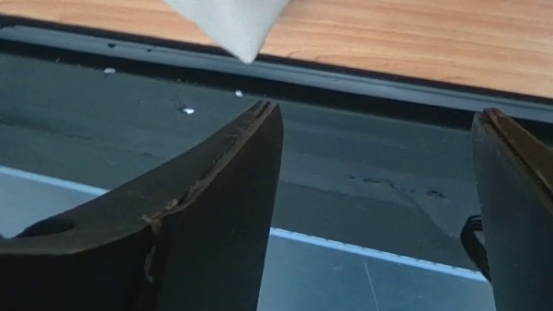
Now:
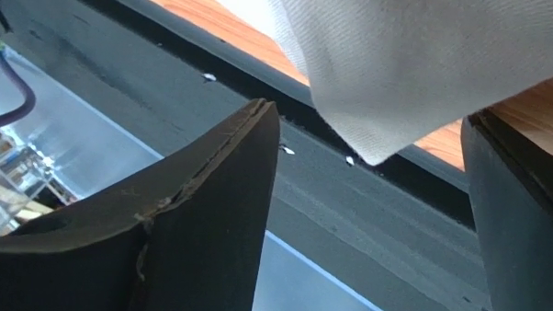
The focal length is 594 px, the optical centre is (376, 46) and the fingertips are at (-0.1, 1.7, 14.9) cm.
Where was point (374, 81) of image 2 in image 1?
out of view
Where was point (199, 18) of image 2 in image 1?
[94, 19]
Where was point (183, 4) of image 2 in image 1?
[77, 11]
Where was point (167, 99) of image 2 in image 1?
[71, 115]
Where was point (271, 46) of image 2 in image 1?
[167, 19]
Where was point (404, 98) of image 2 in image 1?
out of view
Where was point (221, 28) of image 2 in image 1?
[115, 20]
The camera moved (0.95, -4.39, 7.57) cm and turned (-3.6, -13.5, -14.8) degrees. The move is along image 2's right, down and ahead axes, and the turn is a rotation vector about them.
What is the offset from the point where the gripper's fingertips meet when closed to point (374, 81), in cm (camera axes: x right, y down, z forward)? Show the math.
In image 1: out of view, so can't triangulate
Depth ≈ 14.3 cm
Right of the camera = (x - centre x) * depth / focal length = (374 - 376) * 14.3 / 594 = 0.0 cm
Down from the camera = (y - centre y) * depth / focal length = (81 - 46) * 14.3 / 594 = 0.8 cm
Offset = (right, down, depth) - fingertips = (0.0, 0.8, 14.3) - (-0.1, 1.7, 14.9) = (0.1, -0.9, -0.6) cm
Would the fingertips close on that exact spot? maybe
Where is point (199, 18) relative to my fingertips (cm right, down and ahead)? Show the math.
In image 1: (94, 19)
Lens distortion: small
Without the rotation = (94, 19) rotated by (3.6, 13.5, 14.8) degrees = (267, -64)
Shift in y = -64 - 18 = -82 px
Pixels from centre = -64 - 46 = -110 px
Depth = (focal length * move down - pixels from centre * move ahead) / shift = (594 * (-4.39) - (-110) * 7.57) / (-82) = (-2607.66 - (-832.7)) / (-82) = -1774.96 / (-82) = 21.6 cm
Right of the camera = (x - centre x) * depth / focal length = (199 - 376) * 21.6 / 594 = -6.4 cm
Down from the camera = (y - centre y) * depth / focal length = (18 - 46) * 21.6 / 594 = -1.0 cm
Offset = (right, down, depth) - fingertips = (-6.4, -1.0, 21.6) - (-0.1, 1.7, 14.9) = (-6.3, -2.7, 6.7) cm
Would the fingertips close on that exact spot? no
